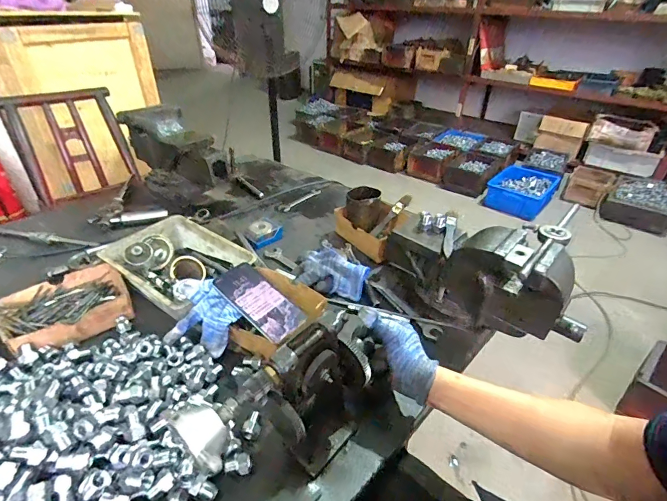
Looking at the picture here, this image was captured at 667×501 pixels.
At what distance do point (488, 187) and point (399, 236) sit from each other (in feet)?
6.532

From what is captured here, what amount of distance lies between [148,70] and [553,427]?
7.511 feet

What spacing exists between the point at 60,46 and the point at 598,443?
92.09 inches

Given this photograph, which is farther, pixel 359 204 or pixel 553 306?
pixel 359 204

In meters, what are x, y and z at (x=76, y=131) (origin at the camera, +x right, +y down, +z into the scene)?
(-1.126, -0.523, 1.643)

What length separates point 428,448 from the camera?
1074 mm

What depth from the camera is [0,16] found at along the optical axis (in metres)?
1.574

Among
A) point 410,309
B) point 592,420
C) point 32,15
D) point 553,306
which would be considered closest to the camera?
point 592,420

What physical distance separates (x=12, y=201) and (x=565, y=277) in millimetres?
2404

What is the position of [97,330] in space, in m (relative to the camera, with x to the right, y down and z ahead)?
(-0.381, 0.129, 0.605)

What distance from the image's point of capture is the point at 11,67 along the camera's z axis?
1.618 metres

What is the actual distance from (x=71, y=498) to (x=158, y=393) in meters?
0.130

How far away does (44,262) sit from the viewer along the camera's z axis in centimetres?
77.7

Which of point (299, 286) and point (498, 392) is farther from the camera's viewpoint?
point (299, 286)

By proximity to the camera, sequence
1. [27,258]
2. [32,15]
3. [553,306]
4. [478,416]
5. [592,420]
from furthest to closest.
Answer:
[32,15]
[27,258]
[553,306]
[478,416]
[592,420]

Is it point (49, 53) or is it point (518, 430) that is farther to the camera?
point (49, 53)

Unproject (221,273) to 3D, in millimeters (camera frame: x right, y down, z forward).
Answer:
(-208, 43, 698)

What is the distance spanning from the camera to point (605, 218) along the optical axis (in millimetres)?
2262

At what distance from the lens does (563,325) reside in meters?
0.566

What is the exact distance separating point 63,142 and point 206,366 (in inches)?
63.98

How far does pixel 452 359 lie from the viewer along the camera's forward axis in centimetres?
59.9

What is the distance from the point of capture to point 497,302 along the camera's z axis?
606mm

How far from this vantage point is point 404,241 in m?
0.670
